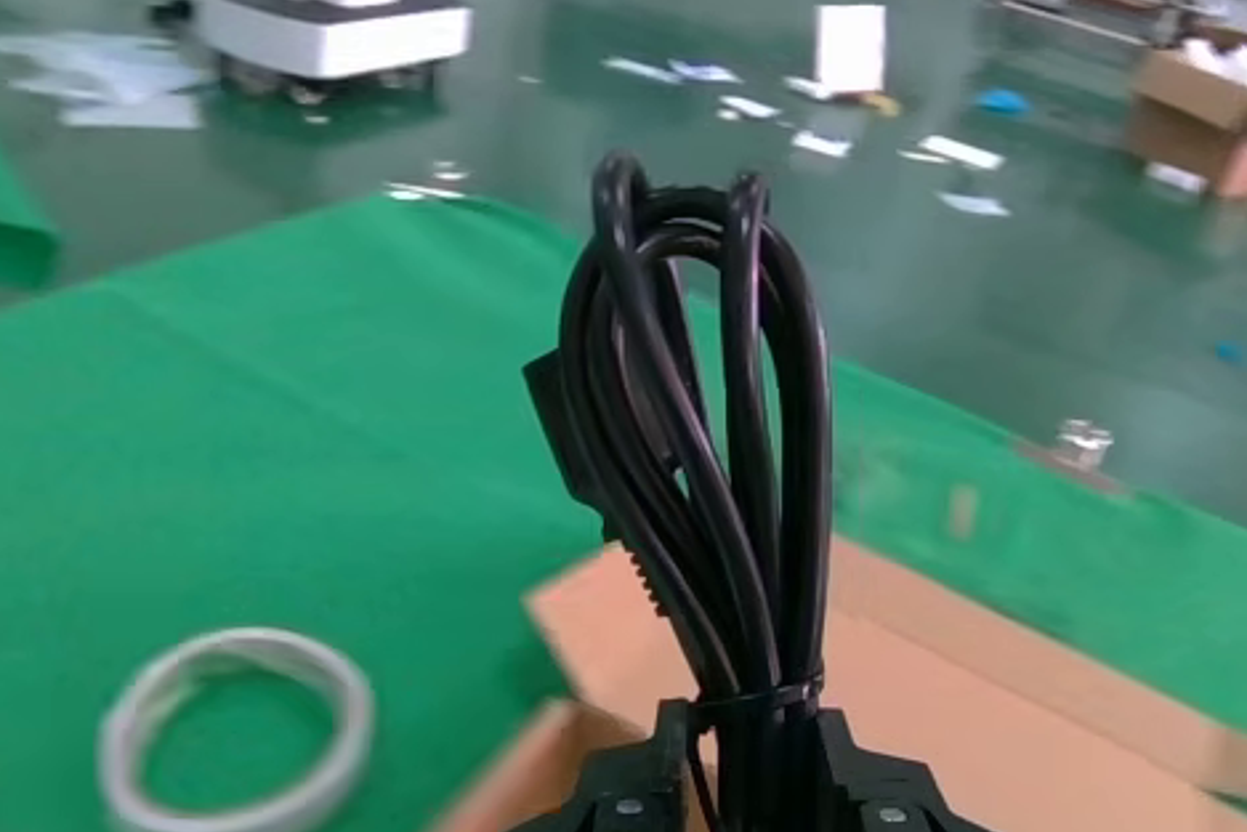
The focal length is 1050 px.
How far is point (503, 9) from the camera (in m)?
4.49
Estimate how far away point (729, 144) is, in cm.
356.1
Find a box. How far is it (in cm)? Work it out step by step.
Pixel: (1211, 126)
Endpoints: (1208, 187), (1240, 86)
Size in pixels = sqrt((1240 - 1208)**2 + (187 - 86)**2) = 106 px
Actual size ~ 38.0 cm
Depth = focal length * actual size / size in pixels = 1050 * 38.0 / 106 = 376.4 cm
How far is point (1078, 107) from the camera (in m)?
4.88
